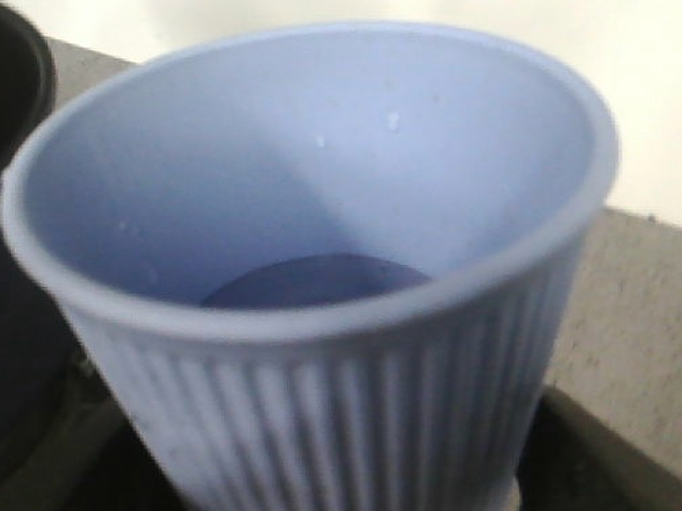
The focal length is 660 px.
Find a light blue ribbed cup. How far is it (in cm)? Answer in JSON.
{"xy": [337, 441], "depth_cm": 7.3}
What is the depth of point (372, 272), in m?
0.138
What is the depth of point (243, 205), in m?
0.130
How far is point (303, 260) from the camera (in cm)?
14.1
